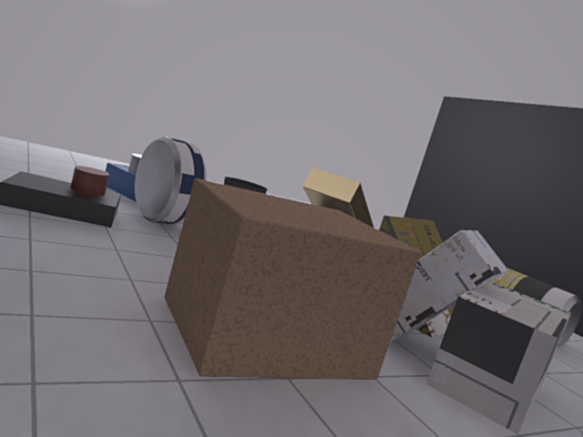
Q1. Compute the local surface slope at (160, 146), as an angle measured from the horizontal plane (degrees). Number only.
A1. 89

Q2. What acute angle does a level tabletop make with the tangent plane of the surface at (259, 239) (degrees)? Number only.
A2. 90

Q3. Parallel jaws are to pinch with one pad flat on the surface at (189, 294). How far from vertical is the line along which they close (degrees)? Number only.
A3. 90

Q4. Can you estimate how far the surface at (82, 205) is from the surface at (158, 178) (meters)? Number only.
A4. 0.078

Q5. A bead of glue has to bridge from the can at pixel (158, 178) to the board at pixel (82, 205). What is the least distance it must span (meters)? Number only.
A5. 0.020

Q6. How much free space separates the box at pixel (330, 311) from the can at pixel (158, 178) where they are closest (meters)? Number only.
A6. 0.151

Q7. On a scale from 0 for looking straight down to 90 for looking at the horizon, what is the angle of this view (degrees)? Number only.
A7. 81

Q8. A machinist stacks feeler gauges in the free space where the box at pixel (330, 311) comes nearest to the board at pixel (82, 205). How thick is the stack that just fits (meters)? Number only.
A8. 0.144

